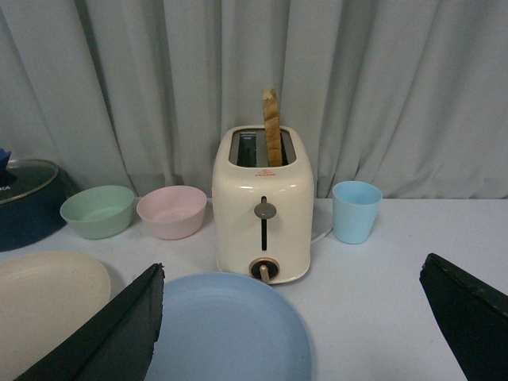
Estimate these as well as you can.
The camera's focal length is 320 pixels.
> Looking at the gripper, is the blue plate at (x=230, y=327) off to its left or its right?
left
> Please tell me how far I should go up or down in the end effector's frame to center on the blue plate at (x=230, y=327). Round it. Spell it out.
twenty-five centimetres down
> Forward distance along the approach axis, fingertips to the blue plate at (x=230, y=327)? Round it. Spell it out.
seventeen centimetres
